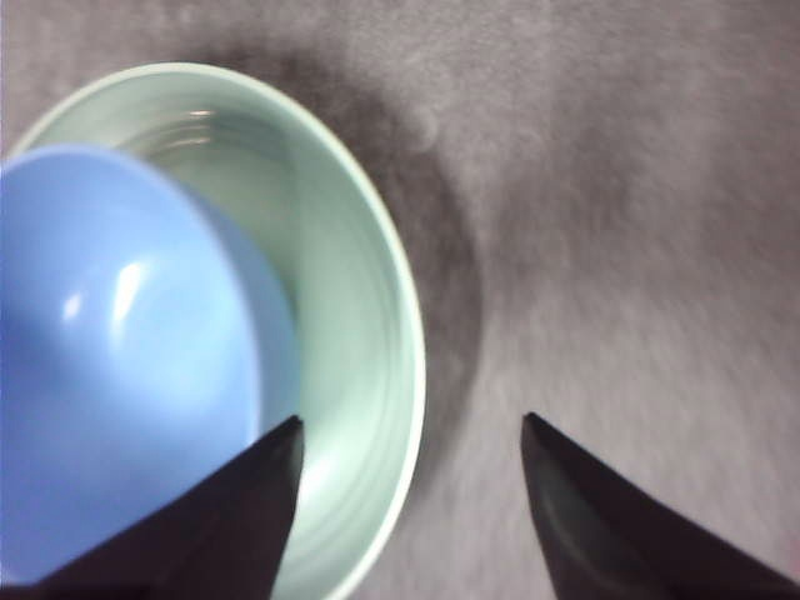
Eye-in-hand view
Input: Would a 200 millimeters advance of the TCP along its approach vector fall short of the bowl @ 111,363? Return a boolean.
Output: false
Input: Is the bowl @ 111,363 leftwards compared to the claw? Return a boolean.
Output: true
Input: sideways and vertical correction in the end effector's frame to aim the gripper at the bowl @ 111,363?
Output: left: 125 millimeters, then down: 38 millimeters
